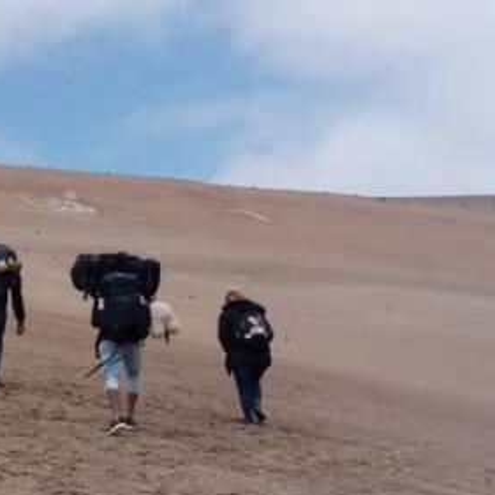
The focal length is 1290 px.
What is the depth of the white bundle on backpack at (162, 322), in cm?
1137.1
